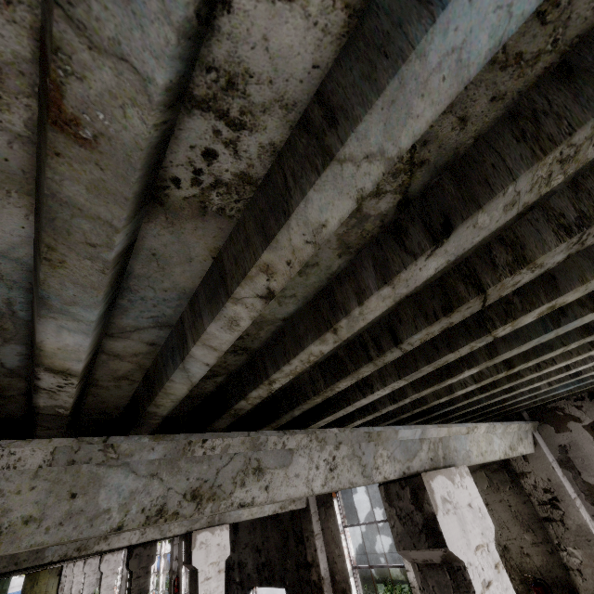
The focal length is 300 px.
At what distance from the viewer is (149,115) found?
22.2 inches

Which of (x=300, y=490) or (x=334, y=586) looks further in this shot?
(x=334, y=586)

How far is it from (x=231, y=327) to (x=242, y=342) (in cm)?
47

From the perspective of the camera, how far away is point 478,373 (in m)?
2.72

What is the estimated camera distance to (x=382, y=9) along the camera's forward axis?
597 millimetres

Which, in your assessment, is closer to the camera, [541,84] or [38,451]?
[541,84]

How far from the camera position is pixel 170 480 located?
1658 millimetres

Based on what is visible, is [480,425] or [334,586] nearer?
[480,425]

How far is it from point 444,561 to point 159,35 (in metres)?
3.65

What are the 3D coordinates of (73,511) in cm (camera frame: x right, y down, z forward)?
(-105, 101, 140)

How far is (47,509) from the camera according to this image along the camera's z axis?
4.44ft

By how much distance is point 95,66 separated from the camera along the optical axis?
1.62 feet

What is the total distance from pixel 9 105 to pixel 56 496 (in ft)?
5.27

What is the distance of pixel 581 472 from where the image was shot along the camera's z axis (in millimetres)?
4238

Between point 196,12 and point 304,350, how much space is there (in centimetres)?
127

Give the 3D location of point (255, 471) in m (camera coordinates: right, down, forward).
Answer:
(-0.27, 1.15, 1.95)

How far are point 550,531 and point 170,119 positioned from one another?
253 inches

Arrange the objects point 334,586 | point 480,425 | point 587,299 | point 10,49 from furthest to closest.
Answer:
point 334,586 > point 480,425 > point 587,299 > point 10,49

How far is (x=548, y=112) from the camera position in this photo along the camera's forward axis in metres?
0.80

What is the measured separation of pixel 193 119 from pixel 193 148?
72 millimetres

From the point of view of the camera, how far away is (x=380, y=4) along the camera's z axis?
60 centimetres

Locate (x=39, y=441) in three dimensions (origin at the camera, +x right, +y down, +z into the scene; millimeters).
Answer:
(-1181, 662, 1361)

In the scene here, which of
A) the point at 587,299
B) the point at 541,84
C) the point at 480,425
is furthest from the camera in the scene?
the point at 480,425
